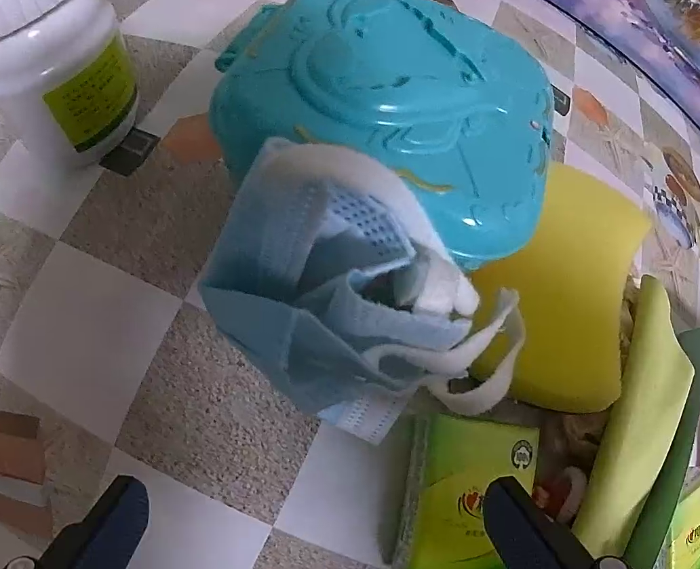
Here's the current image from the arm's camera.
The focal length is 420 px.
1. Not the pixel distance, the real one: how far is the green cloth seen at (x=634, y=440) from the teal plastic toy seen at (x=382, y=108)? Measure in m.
0.157 meters
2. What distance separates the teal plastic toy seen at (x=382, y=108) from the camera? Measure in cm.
8.3 centimeters
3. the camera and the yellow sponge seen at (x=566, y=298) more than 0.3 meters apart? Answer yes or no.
no
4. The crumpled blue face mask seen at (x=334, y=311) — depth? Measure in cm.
7.7 centimeters
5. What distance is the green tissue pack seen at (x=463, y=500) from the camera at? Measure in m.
0.124 meters
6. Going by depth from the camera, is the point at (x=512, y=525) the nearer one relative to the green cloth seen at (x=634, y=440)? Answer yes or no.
yes
